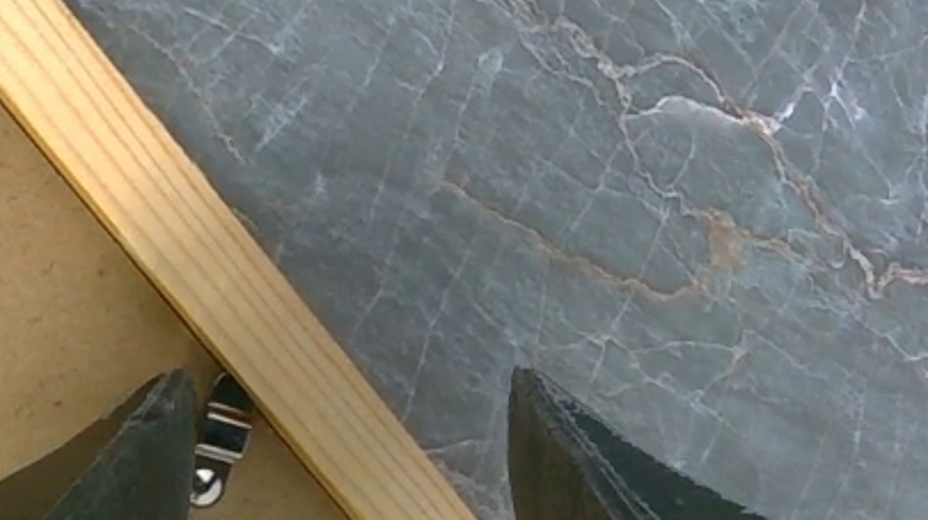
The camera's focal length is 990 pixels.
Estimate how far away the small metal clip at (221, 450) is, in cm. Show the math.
Physical size ≈ 2.1 cm
Edge pixels: (209, 505), (236, 382)
Apparent size = √((236 - 209)² + (505 - 382)²) = 126 px
Distance = focal length × physical size / apparent size = 990 × 2.1 / 126 = 16.5 cm
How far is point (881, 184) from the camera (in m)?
0.225
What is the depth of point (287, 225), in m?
0.172
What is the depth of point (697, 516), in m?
0.089
